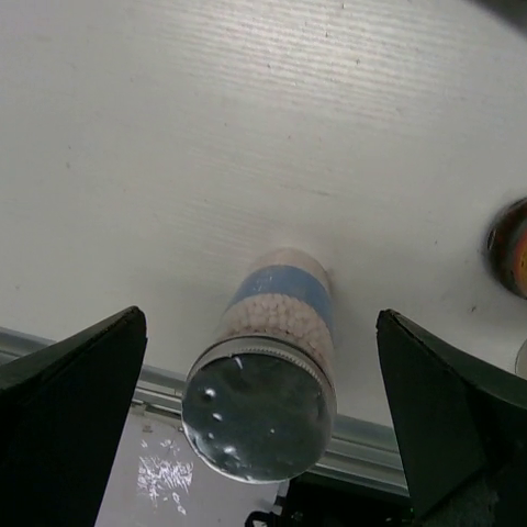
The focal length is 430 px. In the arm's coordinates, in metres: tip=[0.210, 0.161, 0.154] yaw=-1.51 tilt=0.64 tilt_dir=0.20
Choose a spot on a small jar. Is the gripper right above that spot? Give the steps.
Small jar: at (258, 405)
Where the gripper would land: (292, 241)
Gap right in the image: about 0.000 m
Gap up in the image: about -0.029 m
Image right, in the arm's axes = (cos(yaw), sin(yaw)) = (cos(-1.51), sin(-1.51)) = (0.061, -0.998)
Image up, in the arm's axes = (-sin(yaw), cos(yaw)) = (0.998, 0.061)
Move = gap right * image right + gap up * image up = 0.000 * (0.061, -0.998) + (-0.029) * (0.998, 0.061) = (-0.029, -0.002) m
New position = tip + move = (0.210, 0.161) + (-0.029, -0.002) = (0.181, 0.159) m
Distance to move = sqrt((-0.029)^2 + (-0.002)^2) = 0.029 m
Lined up (within 0.02 m)? 0.029 >= 0.02, so no
